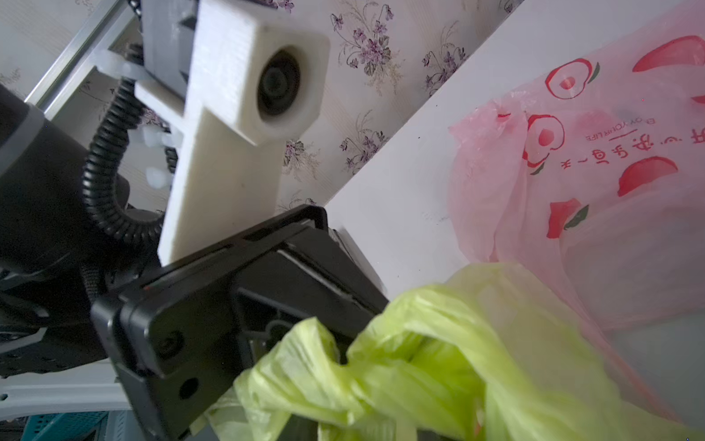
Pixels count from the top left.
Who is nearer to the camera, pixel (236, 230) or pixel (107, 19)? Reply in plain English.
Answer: Should be pixel (236, 230).
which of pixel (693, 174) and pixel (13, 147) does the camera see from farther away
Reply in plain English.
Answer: That would be pixel (693, 174).
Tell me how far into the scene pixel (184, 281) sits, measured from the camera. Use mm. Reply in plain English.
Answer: Maybe 88 millimeters.
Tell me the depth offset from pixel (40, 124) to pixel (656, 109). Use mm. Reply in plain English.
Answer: 219 millimeters more distance.
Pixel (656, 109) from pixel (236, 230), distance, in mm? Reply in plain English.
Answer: 458 millimeters or so.
